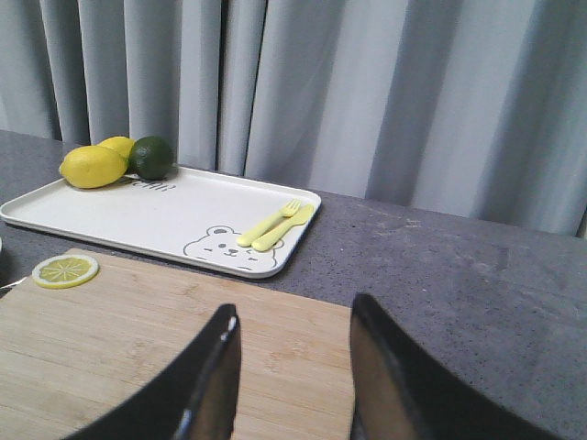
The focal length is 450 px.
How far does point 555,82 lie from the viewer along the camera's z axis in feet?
2.20

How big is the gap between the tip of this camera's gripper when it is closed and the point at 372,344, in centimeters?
3.2

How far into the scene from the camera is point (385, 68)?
0.69 metres

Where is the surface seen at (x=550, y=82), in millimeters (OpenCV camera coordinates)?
(383, -187, 671)

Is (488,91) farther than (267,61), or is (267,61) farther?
(267,61)

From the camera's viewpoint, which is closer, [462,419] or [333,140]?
[462,419]

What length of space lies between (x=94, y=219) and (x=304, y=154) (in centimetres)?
38.3

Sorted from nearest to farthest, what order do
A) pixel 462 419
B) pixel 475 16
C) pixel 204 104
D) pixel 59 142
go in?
pixel 462 419 → pixel 475 16 → pixel 204 104 → pixel 59 142

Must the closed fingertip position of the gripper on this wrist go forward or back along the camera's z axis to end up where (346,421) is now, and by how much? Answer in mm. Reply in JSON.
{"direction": "forward", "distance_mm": 202}

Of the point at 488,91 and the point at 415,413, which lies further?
the point at 488,91

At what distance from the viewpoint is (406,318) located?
465mm

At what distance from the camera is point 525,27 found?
0.62 m

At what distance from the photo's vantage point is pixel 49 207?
1.975 feet

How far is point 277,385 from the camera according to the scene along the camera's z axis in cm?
34.2

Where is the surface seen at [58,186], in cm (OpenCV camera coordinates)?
(-33.5, -3.3, 65.6)

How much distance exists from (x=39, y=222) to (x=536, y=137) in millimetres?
716

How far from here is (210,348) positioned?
0.09 metres

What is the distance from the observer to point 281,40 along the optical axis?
2.310 ft

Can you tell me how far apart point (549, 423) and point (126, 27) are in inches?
30.87

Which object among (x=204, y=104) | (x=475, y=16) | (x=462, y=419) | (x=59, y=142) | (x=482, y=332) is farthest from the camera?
(x=59, y=142)

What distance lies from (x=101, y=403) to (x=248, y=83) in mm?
551

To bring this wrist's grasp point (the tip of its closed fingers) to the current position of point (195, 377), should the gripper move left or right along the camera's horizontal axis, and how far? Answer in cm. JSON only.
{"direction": "left", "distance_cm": 1.9}

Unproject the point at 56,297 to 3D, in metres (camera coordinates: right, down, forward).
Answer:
(-0.213, 0.080, 0.415)

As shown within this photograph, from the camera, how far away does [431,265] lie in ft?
1.88

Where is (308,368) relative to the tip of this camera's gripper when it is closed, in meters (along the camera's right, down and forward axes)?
(0.011, 0.095, 0.245)

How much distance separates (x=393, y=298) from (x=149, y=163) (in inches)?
16.70

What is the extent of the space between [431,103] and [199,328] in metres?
0.53
